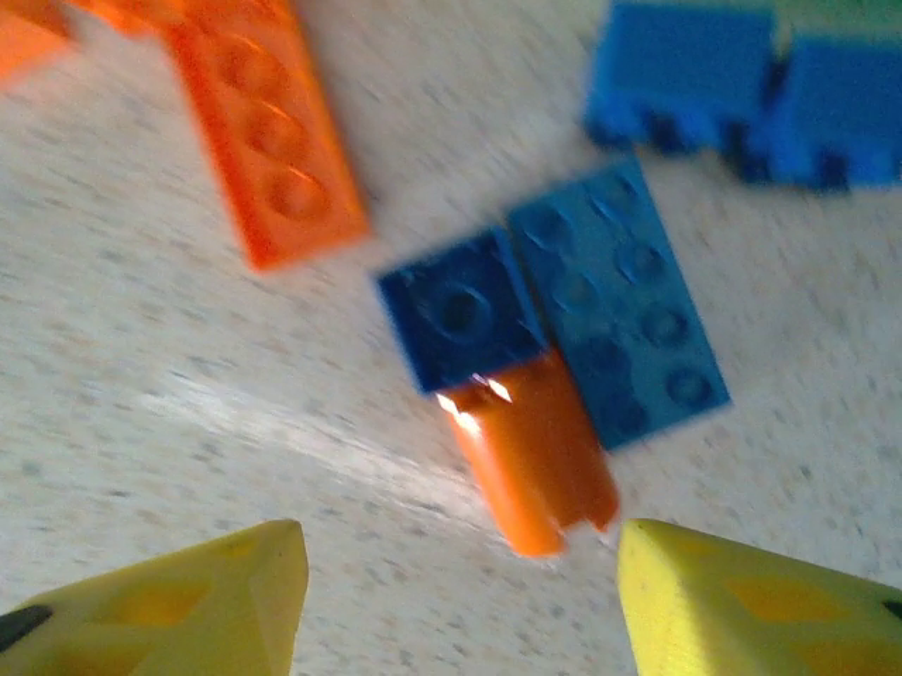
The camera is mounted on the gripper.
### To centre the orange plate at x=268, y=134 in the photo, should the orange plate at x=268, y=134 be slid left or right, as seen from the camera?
right

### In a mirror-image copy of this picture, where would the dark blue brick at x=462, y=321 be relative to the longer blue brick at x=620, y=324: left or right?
right

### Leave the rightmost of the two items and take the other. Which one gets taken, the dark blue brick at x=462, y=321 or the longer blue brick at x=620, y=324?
the dark blue brick

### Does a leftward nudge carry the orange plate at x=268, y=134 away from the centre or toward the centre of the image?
away from the centre

